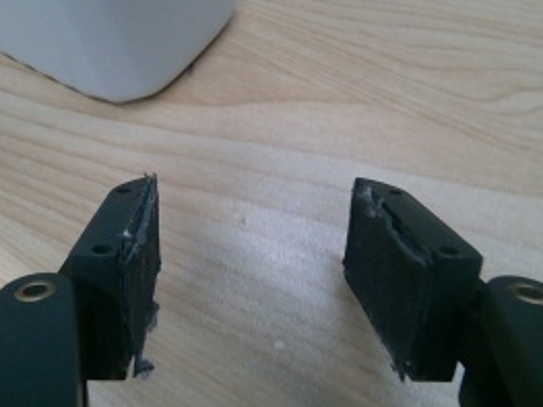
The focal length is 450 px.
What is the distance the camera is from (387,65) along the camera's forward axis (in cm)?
15.2

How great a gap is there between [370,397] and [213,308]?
1.60 inches

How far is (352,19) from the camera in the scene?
0.16 m

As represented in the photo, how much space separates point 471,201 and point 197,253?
2.93 inches

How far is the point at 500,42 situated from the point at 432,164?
0.06m

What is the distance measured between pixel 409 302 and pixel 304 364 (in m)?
0.04

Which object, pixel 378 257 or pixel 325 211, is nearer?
pixel 378 257

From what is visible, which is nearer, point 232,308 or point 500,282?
point 500,282

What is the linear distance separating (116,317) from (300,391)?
1.96 inches

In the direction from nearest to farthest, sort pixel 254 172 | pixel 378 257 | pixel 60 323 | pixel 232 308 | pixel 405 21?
pixel 60 323, pixel 378 257, pixel 232 308, pixel 254 172, pixel 405 21

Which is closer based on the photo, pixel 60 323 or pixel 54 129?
pixel 60 323

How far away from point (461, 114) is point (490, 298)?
85 mm

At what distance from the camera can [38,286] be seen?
65mm

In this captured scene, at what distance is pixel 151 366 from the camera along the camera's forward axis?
97 mm

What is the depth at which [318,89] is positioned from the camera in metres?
0.15

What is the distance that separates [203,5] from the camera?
0.14 meters

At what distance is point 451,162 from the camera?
0.434ft

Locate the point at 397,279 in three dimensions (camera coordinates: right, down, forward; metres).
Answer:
(0.022, 0.013, 0.082)

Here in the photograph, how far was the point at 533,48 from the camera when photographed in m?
0.15

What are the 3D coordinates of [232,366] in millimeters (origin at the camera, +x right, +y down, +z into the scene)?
(-9, 38, 104)

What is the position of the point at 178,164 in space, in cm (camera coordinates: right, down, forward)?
(-2.8, -1.2, 13.3)

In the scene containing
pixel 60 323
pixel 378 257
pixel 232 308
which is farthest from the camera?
pixel 232 308

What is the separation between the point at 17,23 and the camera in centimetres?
12.7
